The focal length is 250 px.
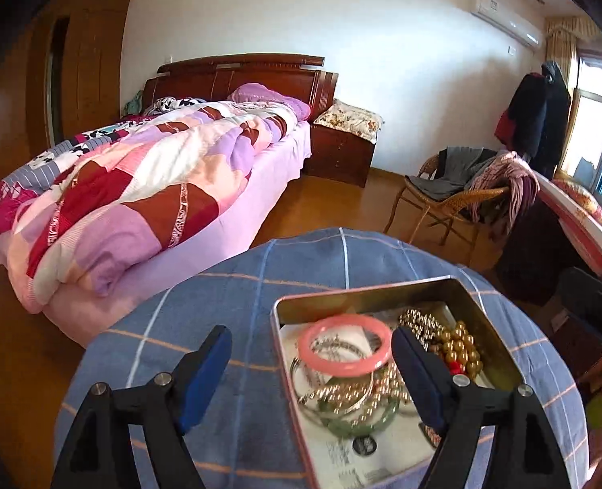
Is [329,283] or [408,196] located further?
[408,196]

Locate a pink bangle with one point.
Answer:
[344,344]

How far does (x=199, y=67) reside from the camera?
183.2 cm

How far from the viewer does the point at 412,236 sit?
3.536 feet

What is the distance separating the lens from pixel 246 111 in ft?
4.48

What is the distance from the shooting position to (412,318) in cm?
21.1

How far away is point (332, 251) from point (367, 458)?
221mm

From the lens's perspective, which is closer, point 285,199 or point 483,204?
point 483,204

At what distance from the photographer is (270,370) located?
18.0cm

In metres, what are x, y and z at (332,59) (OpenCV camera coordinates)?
(0.255, -1.672, 1.760)

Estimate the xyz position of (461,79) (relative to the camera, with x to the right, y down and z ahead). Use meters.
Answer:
(1.450, -1.586, 1.552)

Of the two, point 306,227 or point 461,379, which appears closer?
point 461,379

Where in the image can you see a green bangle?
[360, 422]

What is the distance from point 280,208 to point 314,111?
0.95m

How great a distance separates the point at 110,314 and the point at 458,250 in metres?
1.78

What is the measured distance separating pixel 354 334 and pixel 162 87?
2.88 m

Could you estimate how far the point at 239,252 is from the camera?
890 millimetres

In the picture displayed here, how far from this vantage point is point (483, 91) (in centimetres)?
154.0

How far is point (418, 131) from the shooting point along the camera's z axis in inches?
77.94
